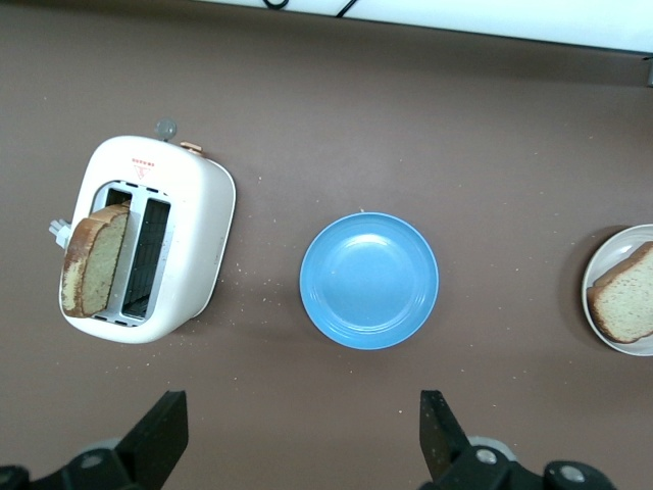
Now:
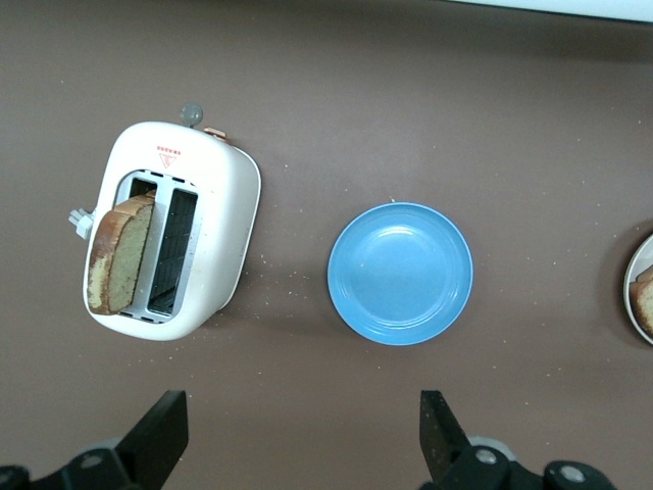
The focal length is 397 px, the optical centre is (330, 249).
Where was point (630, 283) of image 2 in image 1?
[587, 288]
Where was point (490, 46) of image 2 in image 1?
[451, 67]
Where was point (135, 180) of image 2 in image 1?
[111, 190]
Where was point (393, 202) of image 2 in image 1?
[362, 212]
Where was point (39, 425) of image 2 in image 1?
[13, 434]
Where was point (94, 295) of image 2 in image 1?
[68, 298]
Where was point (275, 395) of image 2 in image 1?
[251, 400]
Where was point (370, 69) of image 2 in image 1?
[340, 88]
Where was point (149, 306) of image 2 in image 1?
[123, 311]
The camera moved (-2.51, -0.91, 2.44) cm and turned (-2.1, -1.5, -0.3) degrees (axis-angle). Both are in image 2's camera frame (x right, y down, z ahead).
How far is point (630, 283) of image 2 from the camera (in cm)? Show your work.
In image 1: (587, 288)
Lens distortion: small
Corrected for the turn = (587, 288) rotated by (2.1, 1.5, 0.3) degrees = (601, 275)
Shift in x = 601 - 630 = -29 px
Pixels from centre = 601 - 330 = 271 px
Depth = (focal length × move right - pixels from centre × move ahead) / shift = (397 × (-2.51) - 271 × 2.44) / (-29) = (-996.47 - 661.24) / (-29) = -1657.71 / (-29) = 57.2 cm
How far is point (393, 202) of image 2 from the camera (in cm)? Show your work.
In image 1: (362, 212)
Lens distortion: small
Corrected for the turn = (362, 212) rotated by (2.1, 1.5, 0.3) degrees = (373, 197)
Shift in x = 373 - 393 = -20 px
Pixels from centre = 373 - 330 = 43 px
Depth = (focal length × move right - pixels from centre × move ahead) / shift = (397 × (-2.51) - 43 × 2.44) / (-20) = (-996.47 - 104.92) / (-20) = -1101.39 / (-20) = 55.1 cm
